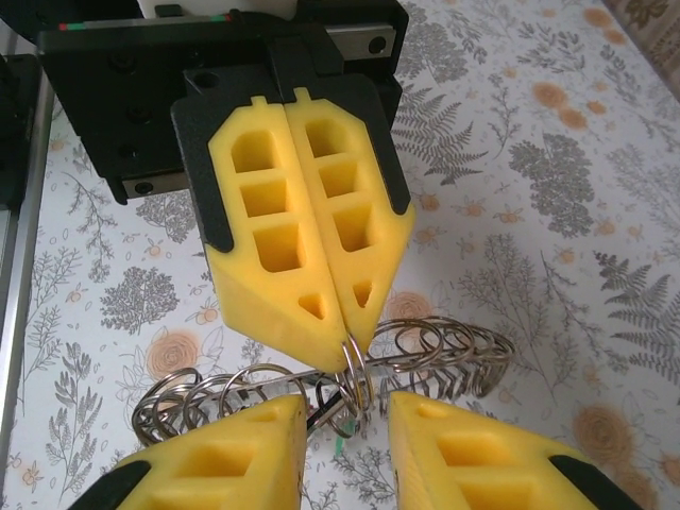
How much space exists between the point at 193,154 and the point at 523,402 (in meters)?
0.32

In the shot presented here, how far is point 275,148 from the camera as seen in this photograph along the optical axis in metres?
0.10

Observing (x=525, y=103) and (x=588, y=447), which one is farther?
(x=525, y=103)

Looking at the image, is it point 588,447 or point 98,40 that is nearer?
point 98,40

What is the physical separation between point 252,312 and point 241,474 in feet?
0.11

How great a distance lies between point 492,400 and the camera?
0.33 meters

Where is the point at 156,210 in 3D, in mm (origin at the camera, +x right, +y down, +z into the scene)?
(-173, -41, 384)

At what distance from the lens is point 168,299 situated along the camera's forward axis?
34.7 centimetres

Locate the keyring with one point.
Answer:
[446,345]

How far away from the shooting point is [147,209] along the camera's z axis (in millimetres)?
384

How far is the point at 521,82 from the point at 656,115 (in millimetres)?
159

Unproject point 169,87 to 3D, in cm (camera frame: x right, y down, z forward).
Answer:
(-4.6, -4.4, 11.0)

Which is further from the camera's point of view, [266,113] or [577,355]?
[577,355]

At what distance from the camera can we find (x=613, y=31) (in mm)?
545

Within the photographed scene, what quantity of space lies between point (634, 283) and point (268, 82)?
1.323ft

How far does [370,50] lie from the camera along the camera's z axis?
0.14 m

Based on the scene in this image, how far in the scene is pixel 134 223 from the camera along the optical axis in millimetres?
377

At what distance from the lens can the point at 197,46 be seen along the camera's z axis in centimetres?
10.4
